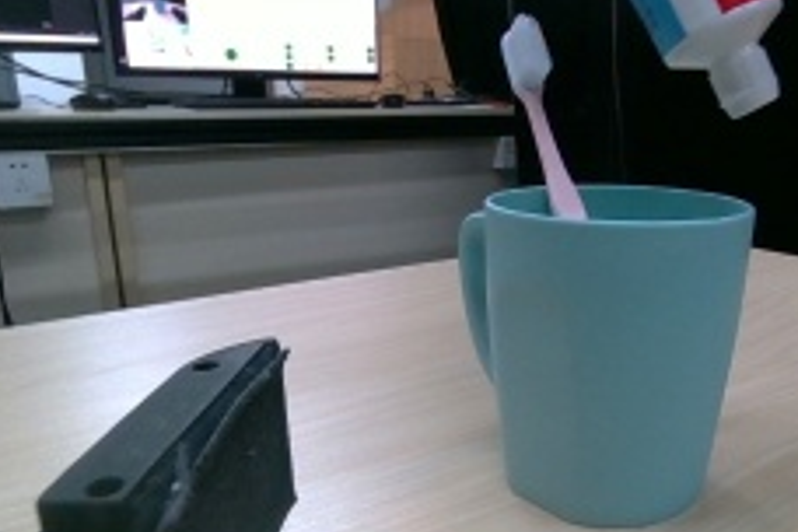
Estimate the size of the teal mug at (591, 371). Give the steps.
Actual span ≈ 12.4 cm
Opposite edges: (576, 521), (611, 187)
Span in the image = sqrt((611 - 576)^2 + (521 - 187)^2) = 336 px
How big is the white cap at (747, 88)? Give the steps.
Actual span ≈ 1.9 cm
Opposite edges: (731, 55), (759, 111)
Span in the image = sqrt((759 - 731)^2 + (111 - 55)^2) = 63 px
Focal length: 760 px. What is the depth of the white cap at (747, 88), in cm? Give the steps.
Distance from the camera = focal length * actual span / span in the image = 760 * 1.9 / 63 = 22.9 cm
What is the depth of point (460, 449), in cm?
30.1
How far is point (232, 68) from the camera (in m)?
1.679
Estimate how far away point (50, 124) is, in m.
1.055
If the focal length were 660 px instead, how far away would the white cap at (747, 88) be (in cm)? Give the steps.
Distance from the camera = focal length * actual span / span in the image = 660 * 1.9 / 63 = 19.9 cm
